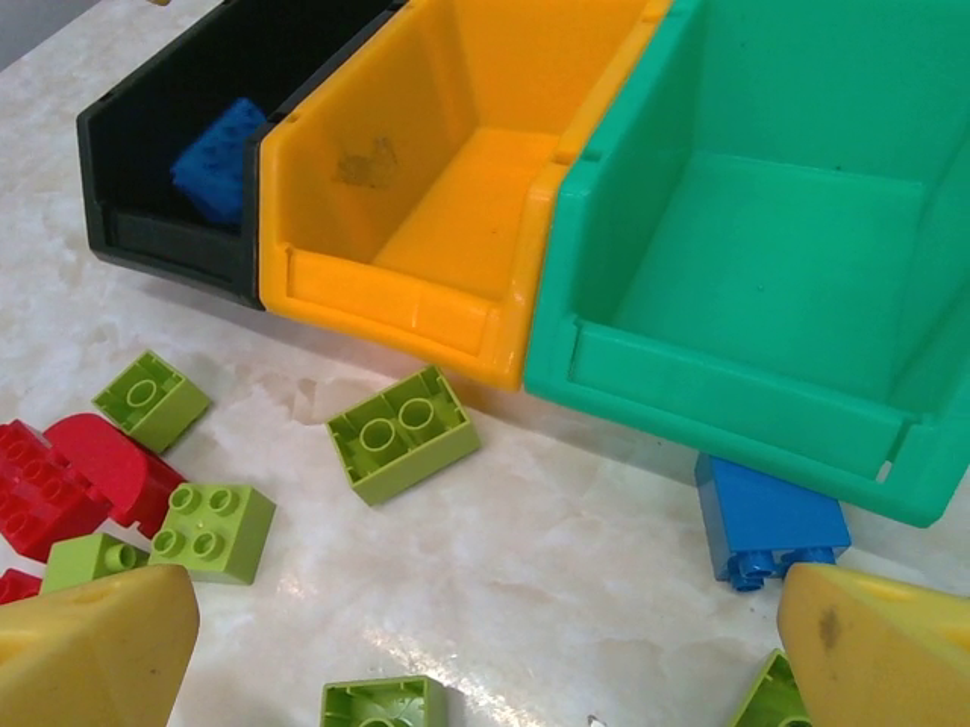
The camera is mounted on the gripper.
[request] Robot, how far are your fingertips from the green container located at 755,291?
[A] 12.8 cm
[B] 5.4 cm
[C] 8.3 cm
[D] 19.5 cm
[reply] D
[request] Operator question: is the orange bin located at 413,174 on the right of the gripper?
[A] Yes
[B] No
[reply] B
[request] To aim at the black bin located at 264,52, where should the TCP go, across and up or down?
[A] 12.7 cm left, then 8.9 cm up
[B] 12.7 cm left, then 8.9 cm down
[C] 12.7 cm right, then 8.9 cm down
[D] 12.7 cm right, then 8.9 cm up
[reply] A
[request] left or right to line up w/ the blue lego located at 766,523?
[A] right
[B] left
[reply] A
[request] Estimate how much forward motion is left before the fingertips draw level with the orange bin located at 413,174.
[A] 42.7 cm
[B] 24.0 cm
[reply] B
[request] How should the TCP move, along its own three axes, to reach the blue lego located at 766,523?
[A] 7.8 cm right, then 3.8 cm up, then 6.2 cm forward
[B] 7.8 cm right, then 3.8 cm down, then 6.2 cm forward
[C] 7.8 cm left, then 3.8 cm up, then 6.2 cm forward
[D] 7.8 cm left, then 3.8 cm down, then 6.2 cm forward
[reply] B
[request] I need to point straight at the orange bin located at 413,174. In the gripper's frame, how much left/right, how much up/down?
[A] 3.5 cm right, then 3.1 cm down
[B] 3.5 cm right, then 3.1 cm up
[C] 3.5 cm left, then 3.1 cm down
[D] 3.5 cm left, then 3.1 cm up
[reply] D
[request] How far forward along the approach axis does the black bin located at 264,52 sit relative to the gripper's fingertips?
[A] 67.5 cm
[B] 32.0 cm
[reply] B
